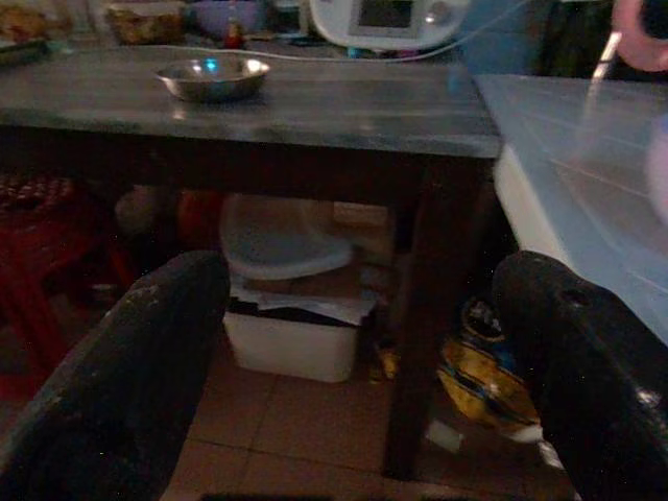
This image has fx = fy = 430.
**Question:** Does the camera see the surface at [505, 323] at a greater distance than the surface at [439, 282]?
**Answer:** no

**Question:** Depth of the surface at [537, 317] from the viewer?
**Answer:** 8.2 cm

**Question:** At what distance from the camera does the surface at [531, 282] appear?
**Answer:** 8.7 cm

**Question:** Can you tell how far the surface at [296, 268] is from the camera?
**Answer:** 86.3 cm

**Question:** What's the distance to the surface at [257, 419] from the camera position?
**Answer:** 89.0 cm

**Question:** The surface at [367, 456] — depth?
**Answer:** 82.8 cm

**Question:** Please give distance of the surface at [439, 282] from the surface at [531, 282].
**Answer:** 41.8 cm

